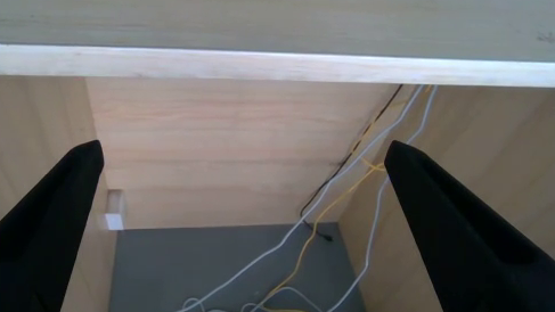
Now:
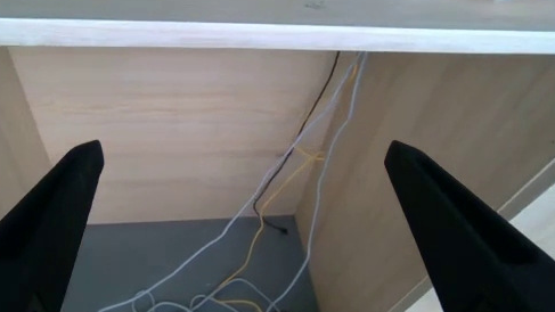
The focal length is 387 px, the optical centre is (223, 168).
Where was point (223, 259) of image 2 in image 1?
[271, 266]
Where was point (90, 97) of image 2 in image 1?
[156, 104]
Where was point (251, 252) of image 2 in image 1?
[298, 260]
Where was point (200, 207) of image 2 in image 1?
[246, 214]
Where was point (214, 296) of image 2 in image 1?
[264, 305]
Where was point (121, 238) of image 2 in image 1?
[166, 244]
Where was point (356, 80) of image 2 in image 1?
[429, 90]
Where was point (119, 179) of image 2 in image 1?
[170, 185]
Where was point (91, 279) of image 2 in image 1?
[139, 287]
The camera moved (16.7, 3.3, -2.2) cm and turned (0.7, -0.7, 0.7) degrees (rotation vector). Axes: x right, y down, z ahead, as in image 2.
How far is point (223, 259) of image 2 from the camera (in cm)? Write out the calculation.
Match in image 1: (271, 266)
Lens distortion: small
Without the rotation = (271, 266) rotated by (-0.7, 0.7, -0.7) degrees = (277, 271)
Disparity in x = 277 - 223 = 54 px
Pixels from centre = 277 - 223 = 54 px
Depth = (focal length * move right - pixels from centre * move ahead) / disparity = (387 * 16.7 - 54 * (-2.2)) / 54 = (6462.9 - (-118.8)) / 54 = 6581.7 / 54 = 121.9 cm
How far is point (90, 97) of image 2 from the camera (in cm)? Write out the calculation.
Match in image 1: (156, 104)
Lens distortion: small
Without the rotation = (156, 104) rotated by (-0.7, 0.7, -0.7) degrees = (160, 110)
Disparity in x = 160 - 90 = 70 px
Pixels from centre = 160 - 223 = -63 px
Depth = (focal length * move right - pixels from centre * move ahead) / disparity = (387 * 16.7 - (-63) * (-2.2)) / 70 = (6462.9 - 138.6) / 70 = 6324.3 / 70 = 90.3 cm
